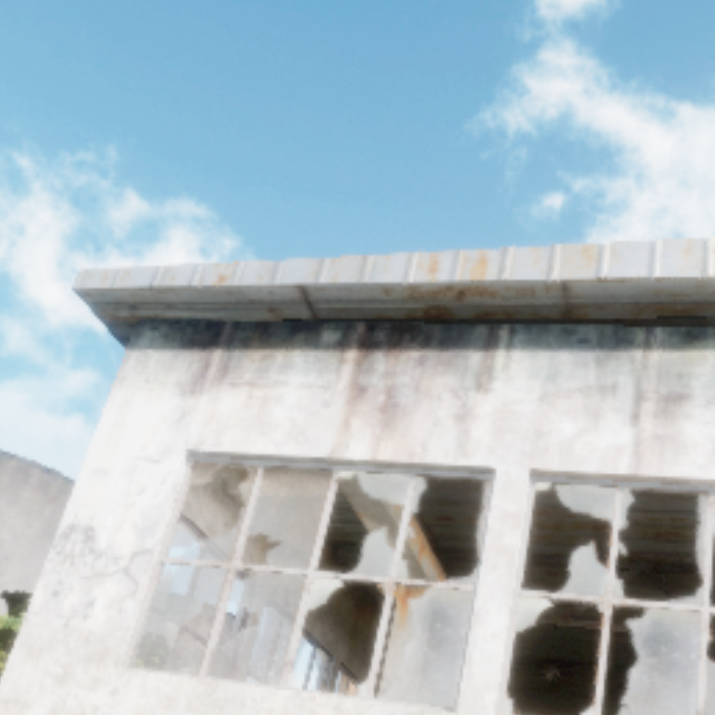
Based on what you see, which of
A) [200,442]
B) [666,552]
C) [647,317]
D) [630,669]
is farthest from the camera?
[630,669]

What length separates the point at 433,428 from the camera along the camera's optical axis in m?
9.84

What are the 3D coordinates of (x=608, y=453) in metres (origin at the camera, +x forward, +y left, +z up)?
(9.04, -2.64, -1.03)

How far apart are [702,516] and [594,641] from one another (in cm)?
746

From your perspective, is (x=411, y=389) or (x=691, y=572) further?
(x=691, y=572)

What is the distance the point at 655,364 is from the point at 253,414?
4.64 metres

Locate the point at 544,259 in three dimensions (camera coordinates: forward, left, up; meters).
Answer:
(9.97, -2.10, 1.02)

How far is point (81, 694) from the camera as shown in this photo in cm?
915

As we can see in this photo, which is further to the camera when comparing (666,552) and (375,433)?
(666,552)

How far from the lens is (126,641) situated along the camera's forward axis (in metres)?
9.47

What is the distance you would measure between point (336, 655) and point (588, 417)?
10.5 m

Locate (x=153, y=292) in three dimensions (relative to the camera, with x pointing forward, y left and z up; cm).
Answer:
(1155, 246, 70)

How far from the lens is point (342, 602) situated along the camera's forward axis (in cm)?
1807

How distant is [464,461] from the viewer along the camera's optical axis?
31.1ft

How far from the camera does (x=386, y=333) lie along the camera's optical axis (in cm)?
1081

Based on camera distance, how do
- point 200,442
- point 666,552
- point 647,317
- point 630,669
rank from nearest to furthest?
point 647,317
point 200,442
point 666,552
point 630,669

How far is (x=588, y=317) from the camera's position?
33.3 feet

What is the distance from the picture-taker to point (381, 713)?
810 centimetres

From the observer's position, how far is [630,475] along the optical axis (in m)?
8.83

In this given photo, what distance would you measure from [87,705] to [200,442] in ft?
10.5

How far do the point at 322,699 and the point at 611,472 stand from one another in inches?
147

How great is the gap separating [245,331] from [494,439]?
3.65 metres
